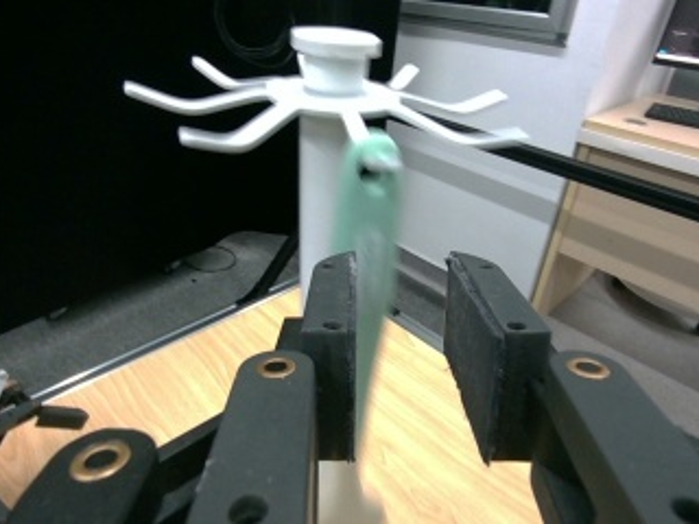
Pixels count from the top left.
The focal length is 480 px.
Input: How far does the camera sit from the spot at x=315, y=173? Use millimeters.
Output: 151 mm
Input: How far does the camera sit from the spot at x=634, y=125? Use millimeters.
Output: 1223 mm
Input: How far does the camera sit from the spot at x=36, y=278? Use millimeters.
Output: 1354 mm
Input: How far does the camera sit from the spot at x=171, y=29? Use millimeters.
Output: 1298 mm
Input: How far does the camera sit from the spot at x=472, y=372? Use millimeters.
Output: 86 mm
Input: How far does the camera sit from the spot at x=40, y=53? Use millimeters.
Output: 1112 mm
